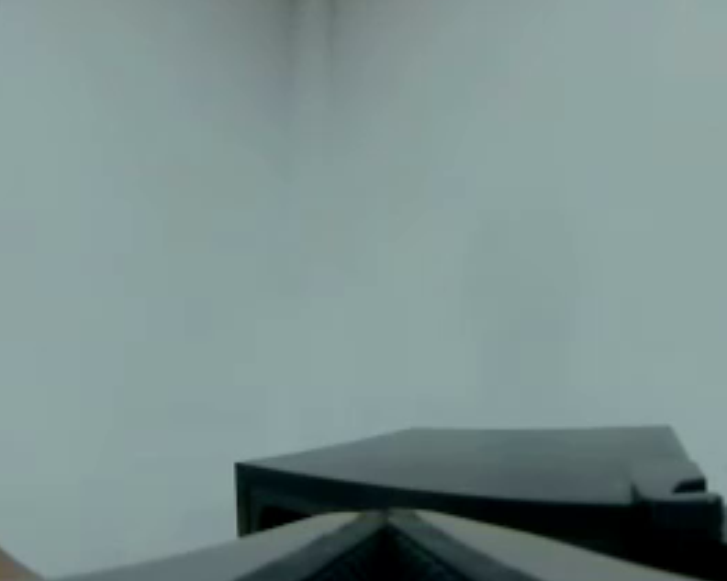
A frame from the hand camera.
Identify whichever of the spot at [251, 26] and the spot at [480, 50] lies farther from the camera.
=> The more distant is the spot at [251, 26].
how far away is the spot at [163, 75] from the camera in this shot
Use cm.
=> Maybe 102.3 cm.
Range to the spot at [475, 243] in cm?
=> The depth is 89.7 cm.
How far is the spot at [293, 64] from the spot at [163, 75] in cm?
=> That's roughly 50.1 cm.
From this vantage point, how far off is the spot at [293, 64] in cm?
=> It's 136.7 cm away.
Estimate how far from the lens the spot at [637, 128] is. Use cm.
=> 69.2 cm, roughly.
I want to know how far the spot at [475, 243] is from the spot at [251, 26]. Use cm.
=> Close to 108.3 cm.
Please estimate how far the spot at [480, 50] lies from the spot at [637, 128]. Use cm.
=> It's about 44.9 cm.
